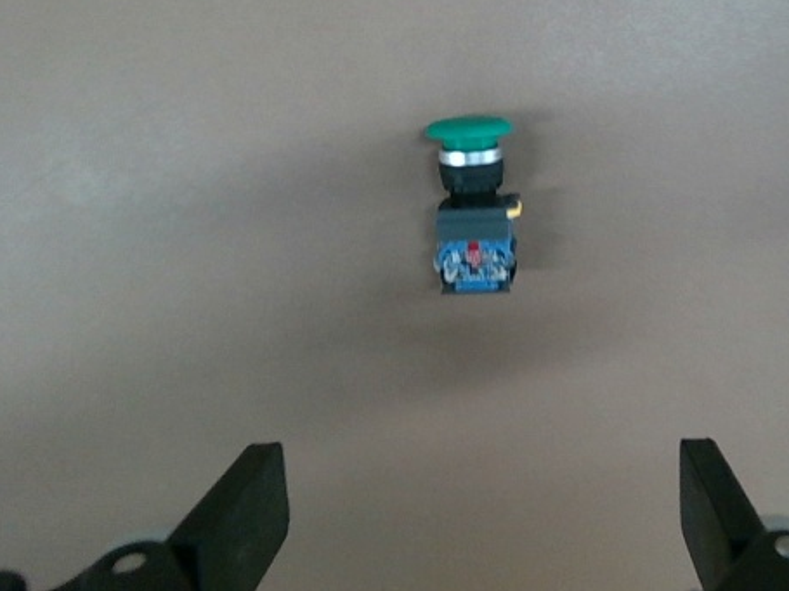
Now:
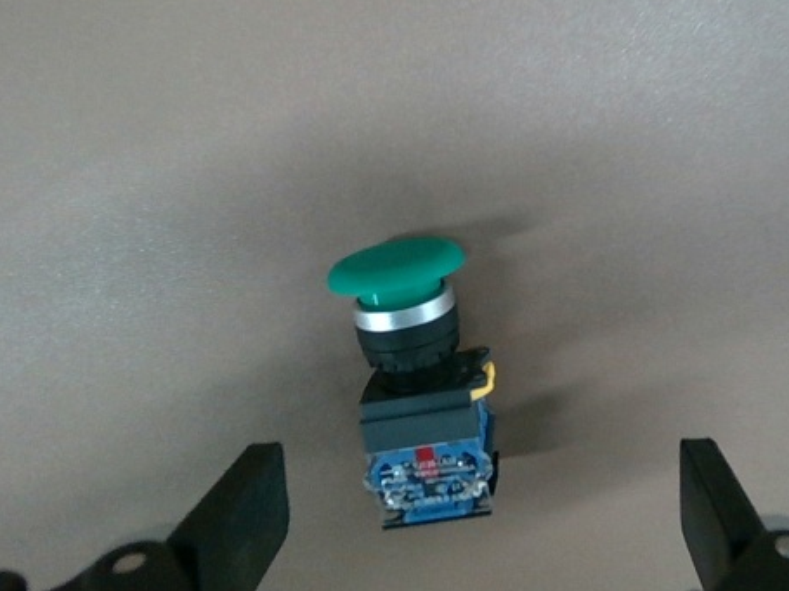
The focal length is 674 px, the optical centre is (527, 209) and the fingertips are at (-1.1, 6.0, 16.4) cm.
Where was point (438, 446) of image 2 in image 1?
[482, 242]
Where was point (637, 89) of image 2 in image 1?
[634, 35]
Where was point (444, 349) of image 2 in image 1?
[493, 182]
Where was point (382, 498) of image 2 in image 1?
[442, 274]
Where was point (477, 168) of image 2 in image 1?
[526, 75]
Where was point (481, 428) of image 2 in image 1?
[509, 237]
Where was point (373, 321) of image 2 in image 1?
[450, 158]
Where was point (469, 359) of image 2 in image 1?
[505, 198]
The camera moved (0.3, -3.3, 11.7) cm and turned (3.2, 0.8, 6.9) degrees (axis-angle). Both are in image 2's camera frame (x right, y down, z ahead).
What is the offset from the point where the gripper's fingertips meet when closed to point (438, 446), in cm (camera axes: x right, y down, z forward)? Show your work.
Same point in image 1: (482, 242)
Lens distortion: small
Without the rotation = (482, 242) rotated by (-3.2, -0.8, -6.9) degrees = (479, 286)
Parallax in y = 286 − 446 = -160 px
Pixels from centre = 286 − 209 = 77 px
Depth = (focal length × move down − pixels from centre × move ahead) / parallax = (674 × (-3.3) − 77 × 11.7) / (-160) = (-2224.2 − 900.9) / (-160) = -3125.1 / (-160) = 19.5 cm
Right of the camera = (x − centre x) × depth / focal length = (438 − 527) × 19.5 / 674 = -2.6 cm
Down from the camera = (y − centre y) × depth / focal length = (446 − 209) × 19.5 / 674 = 6.9 cm
Offset = (right, down, depth) − fingertips = (-2.6, 6.9, 19.5) − (-1.1, 6.0, 16.4) = (-1.5, 0.9, 3.1) cm
If I closed now, would that point be between the fingertips? no
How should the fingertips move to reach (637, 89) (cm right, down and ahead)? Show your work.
Same point in image 1: (634, 35)
Lens distortion: small
Without the rotation = (634, 35) rotated by (-3.2, -0.8, -6.9) degrees = (604, 64)
Parallax in x = 604 − 637 = -33 px
Pixels from centre = 604 − 527 = 77 px
Depth = (focal length × move right − pixels from centre × move ahead) / parallax = (674 × 0.3 − 77 × 11.7) / (-33) = (202.2 − 900.9) / (-33) = -698.7 / (-33) = 21.2 cm
Right of the camera = (x − centre x) × depth / focal length = (637 − 527) × 21.2 / 674 = 3.5 cm
Down from the camera = (y − centre y) × depth / focal length = (89 − 209) × 21.2 / 674 = -3.8 cm
Offset = (right, down, depth) − fingertips = (3.5, -3.8, 21.2) − (-1.1, 6.0, 16.4) = (4.6, -9.8, 4.8) cm
If I closed now, would that point be between the fingertips? no
